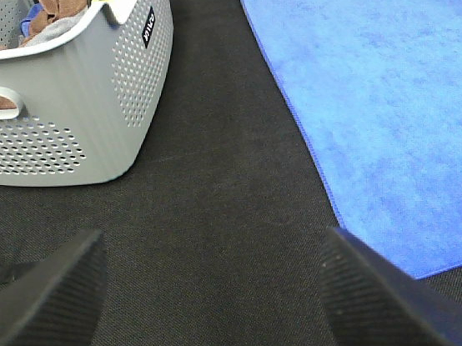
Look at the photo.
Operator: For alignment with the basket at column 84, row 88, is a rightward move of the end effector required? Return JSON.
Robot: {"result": false}
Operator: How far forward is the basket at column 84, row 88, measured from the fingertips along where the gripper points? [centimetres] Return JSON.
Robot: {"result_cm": 26.1}
